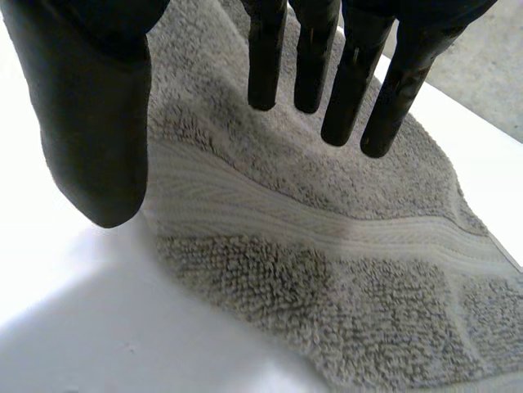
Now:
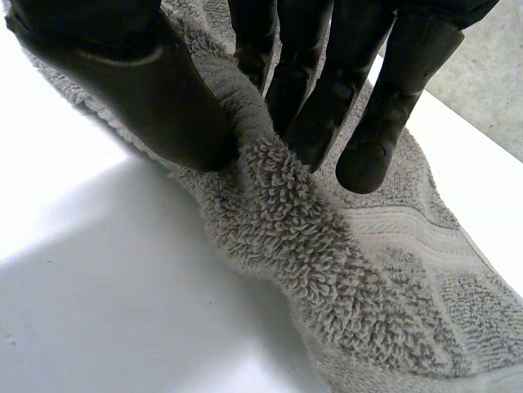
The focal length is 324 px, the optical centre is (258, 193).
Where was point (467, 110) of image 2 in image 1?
[490, 111]
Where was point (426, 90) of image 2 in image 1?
[446, 94]
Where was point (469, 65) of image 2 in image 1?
[489, 67]
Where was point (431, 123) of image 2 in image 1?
[454, 128]
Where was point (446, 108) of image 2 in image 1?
[468, 111]
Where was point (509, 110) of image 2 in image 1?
out of view
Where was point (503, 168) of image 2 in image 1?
out of view
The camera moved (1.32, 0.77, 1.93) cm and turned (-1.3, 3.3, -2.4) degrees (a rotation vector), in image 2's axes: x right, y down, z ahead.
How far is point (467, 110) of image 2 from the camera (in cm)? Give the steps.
Match in image 1: (490, 111)
Lens distortion: small
Without the rotation = (490, 111) rotated by (1.3, -3.3, 2.4) degrees = (467, 116)
Parallax in y = 116 − 110 = 6 px, too small to triangulate
Depth by eye ≈ 61.8 cm
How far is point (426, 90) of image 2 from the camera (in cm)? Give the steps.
Match in image 1: (446, 94)
Lens distortion: small
Without the rotation = (446, 94) rotated by (1.3, -3.3, 2.4) degrees = (427, 97)
Parallax in y = 97 − 90 = 7 px, too small to triangulate
Depth by eye ≈ 64.2 cm
